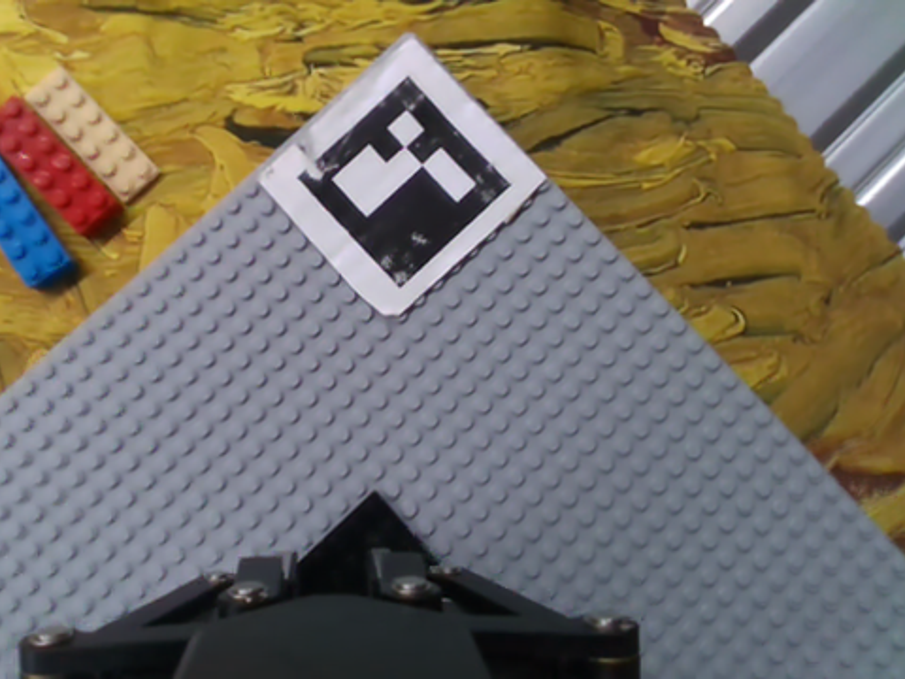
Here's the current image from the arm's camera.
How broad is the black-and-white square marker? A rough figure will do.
71 mm
